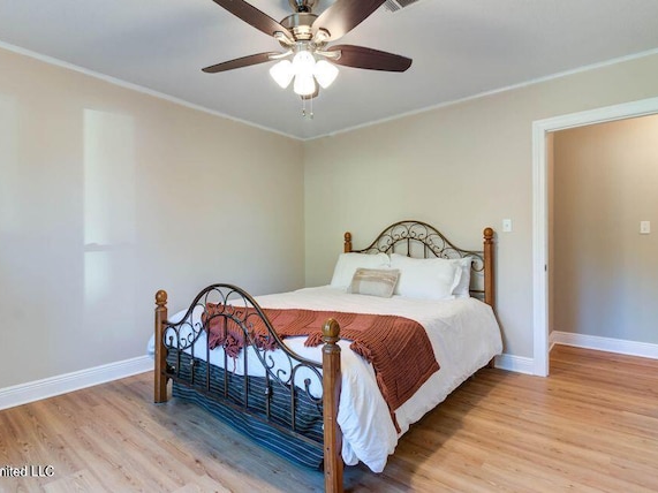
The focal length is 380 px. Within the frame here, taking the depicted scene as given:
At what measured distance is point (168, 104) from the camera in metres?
3.37

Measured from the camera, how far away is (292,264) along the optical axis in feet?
15.0

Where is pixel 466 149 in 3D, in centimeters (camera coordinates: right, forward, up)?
(124, 347, 88)

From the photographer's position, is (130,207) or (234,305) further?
(130,207)

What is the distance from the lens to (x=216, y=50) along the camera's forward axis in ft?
8.27

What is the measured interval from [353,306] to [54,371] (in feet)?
7.18

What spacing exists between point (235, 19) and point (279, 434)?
226 cm

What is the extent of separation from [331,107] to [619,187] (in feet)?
9.38

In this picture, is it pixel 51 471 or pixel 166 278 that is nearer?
pixel 51 471

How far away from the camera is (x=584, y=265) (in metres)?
3.91

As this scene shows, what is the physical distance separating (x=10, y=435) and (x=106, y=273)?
1199mm

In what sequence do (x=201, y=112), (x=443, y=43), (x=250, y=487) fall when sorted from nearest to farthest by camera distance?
(x=250, y=487), (x=443, y=43), (x=201, y=112)

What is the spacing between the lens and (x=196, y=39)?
239 cm

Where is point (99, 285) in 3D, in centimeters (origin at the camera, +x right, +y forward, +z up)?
(-178, 294, -30)

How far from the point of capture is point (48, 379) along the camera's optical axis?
269 cm

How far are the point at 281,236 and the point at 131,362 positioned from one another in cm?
200

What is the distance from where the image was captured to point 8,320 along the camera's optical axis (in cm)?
252

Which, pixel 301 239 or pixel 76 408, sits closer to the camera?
pixel 76 408

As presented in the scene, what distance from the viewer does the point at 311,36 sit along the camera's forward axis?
186cm

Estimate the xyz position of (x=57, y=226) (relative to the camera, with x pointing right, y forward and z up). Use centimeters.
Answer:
(-194, 271, 14)

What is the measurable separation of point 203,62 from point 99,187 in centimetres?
124

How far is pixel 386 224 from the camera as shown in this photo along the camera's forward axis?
3999mm

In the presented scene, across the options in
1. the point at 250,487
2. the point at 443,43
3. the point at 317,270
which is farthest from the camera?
the point at 317,270
